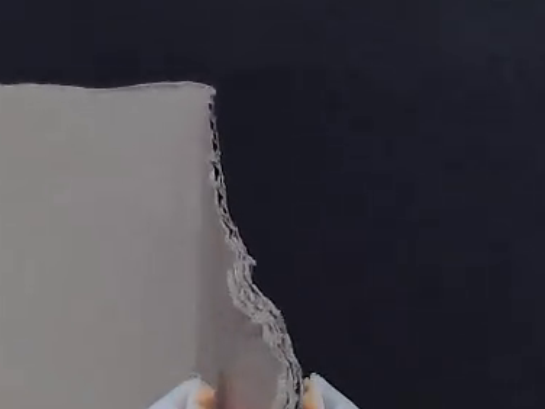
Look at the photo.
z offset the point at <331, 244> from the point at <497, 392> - 39 millimeters
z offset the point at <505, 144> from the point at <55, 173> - 105 millimeters
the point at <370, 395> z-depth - 269 millimeters
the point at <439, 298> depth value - 270 millimeters
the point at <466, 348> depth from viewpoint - 261 millimeters
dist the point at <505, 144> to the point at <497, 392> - 89 millimeters
